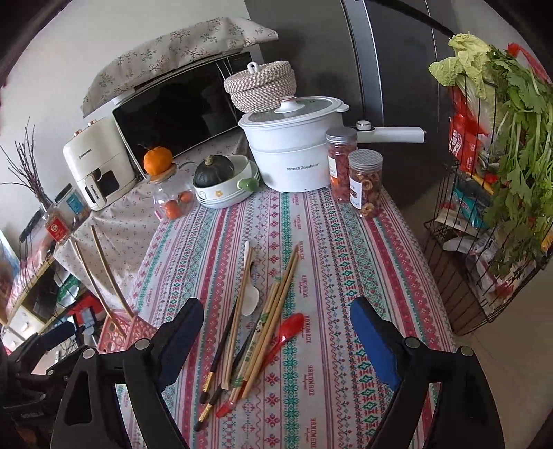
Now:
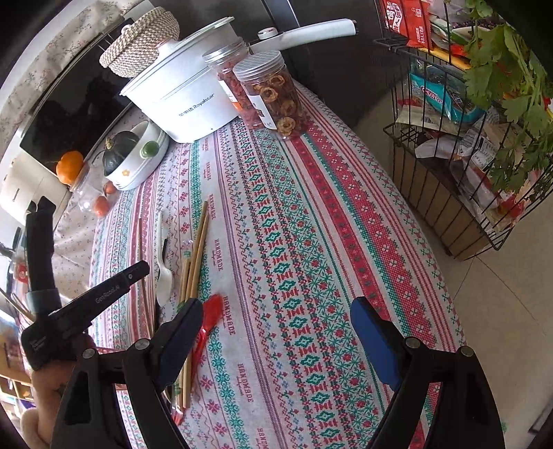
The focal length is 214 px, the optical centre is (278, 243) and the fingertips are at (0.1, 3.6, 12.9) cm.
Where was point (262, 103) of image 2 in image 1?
[360, 189]
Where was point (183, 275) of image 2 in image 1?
[271, 293]
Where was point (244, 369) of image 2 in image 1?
[313, 369]
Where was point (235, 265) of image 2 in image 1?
[318, 296]
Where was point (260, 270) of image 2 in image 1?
[337, 303]
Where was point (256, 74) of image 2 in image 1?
[365, 169]
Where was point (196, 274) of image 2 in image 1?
[284, 296]
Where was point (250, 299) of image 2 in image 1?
[327, 321]
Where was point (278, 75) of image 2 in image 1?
[375, 172]
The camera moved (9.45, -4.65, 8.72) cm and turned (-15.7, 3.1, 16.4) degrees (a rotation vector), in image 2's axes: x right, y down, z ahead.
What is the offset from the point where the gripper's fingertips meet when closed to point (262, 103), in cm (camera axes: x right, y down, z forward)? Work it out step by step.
Same point in image 1: (360, 189)
Lens distortion: too large to triangulate
Depth ≈ 20.7 cm
Right of the camera ≈ -1.8 cm
Down from the camera ≈ -16.1 cm
Offset = (right, down, depth) − fingertips = (-1.8, -16.1, 20.7) − (0.1, 3.6, 12.9) = (-1.9, -19.7, 7.8) cm
Would the fingertips close on that exact spot? no
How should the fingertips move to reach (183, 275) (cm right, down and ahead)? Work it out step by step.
Same point in image 1: (271, 293)
Lens distortion: too large to triangulate
Depth ≈ 23.0 cm
Right of the camera ≈ -11.1 cm
Down from the camera ≈ 3.8 cm
Offset = (right, down, depth) − fingertips = (-11.1, 3.8, 23.0) − (0.1, 3.6, 12.9) = (-11.2, 0.2, 10.1) cm
Would the fingertips close on that exact spot? no
